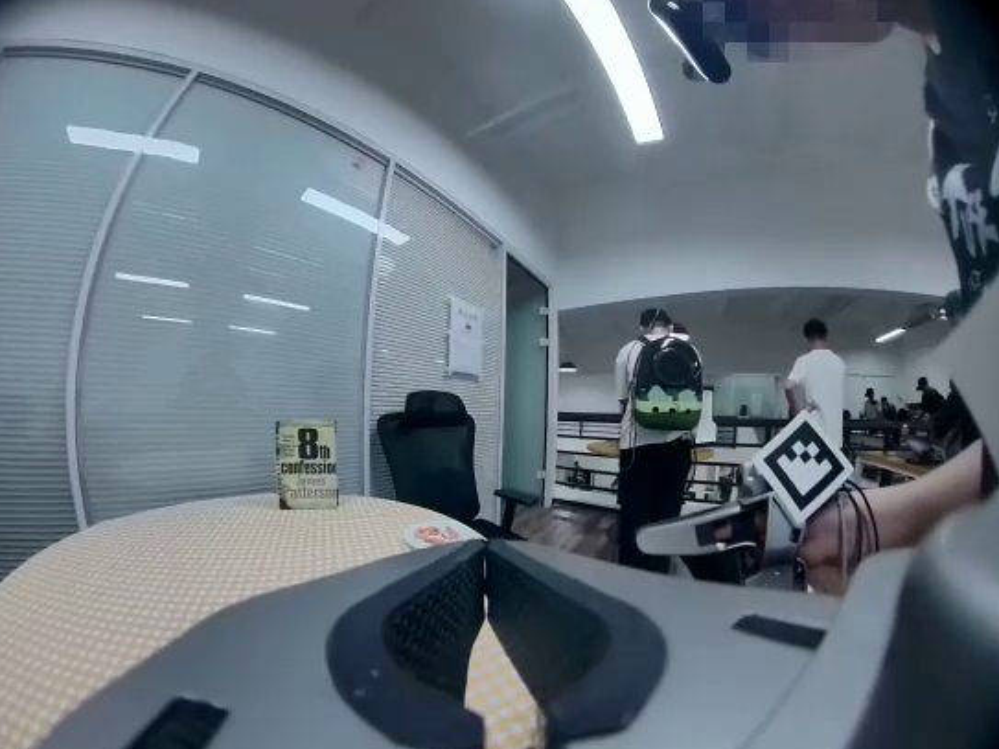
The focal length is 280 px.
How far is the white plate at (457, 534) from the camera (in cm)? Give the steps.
Actual size ~ 16.0 cm
Edge pixels: (403, 534), (473, 534)
Size in pixels = 473 - 403 = 70 px
Distance = focal length * actual size / size in pixels = 280 * 16.0 / 70 = 64.0 cm
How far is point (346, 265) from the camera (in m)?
1.10
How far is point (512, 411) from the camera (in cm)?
278.8
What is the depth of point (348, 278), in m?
1.11
